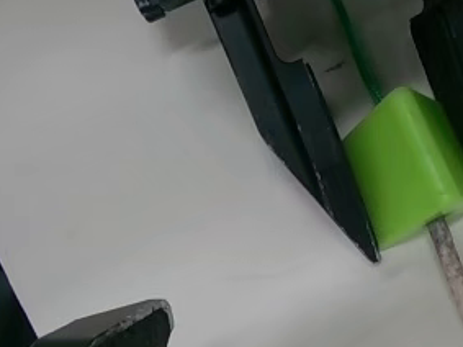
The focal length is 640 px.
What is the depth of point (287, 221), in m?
0.17
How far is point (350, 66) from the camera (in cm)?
17.4
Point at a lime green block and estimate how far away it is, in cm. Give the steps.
Position in the image: (414, 175)
Endpoints: (379, 104), (432, 219)
Apparent span = √((432 - 379)² + (219 - 104)²) = 127 px
Real span ≈ 3.0 cm
Distance = focal length · real span / apparent span = 640 · 3.0 / 127 = 15.1 cm
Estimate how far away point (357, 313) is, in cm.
16.0
